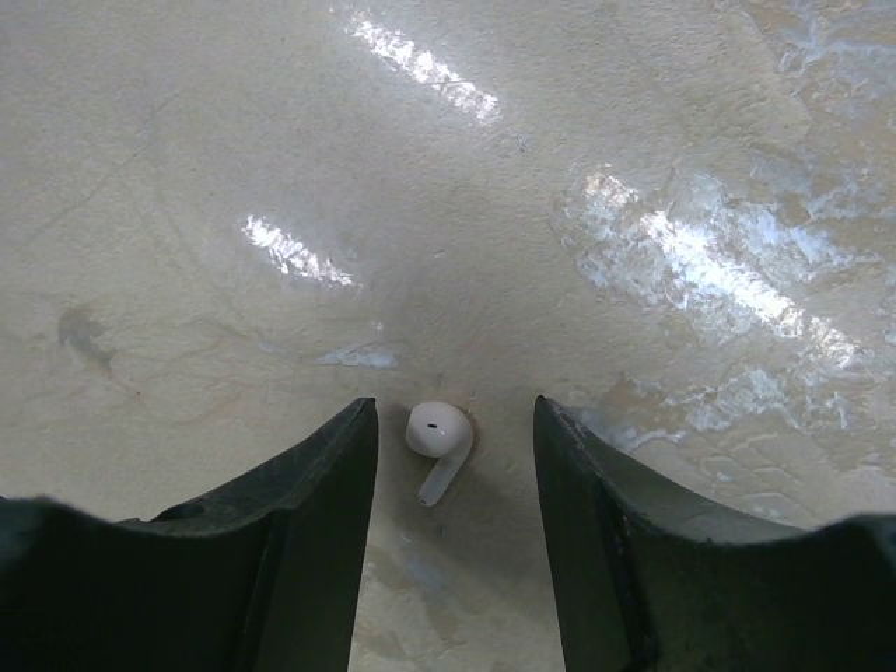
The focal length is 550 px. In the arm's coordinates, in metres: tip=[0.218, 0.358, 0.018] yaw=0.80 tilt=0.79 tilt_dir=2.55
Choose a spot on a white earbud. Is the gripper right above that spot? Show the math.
White earbud: pixel (440, 430)
Going straight down, the gripper lands at: (457, 406)
Error right in the picture ≈ -0.005 m
Error up in the picture ≈ -0.006 m
Picture right, in the arm's axes = (cos(yaw), sin(yaw)) = (cos(0.80), sin(0.80)) = (0.697, 0.717)
Picture up, in the arm's axes = (-sin(yaw), cos(yaw)) = (-0.717, 0.697)
Move = error right × picture right + error up × picture up = -0.005 × (0.697, 0.717) + (-0.006) × (-0.717, 0.697) = (0.001, -0.008) m
New position = tip + move = (0.218, 0.358) + (0.001, -0.008) = (0.219, 0.350) m
Distance to move = √(0.001² + (-0.008)²) = 0.008 m
Lined up (within 0.02 m)? 0.008 < 0.02, so yes
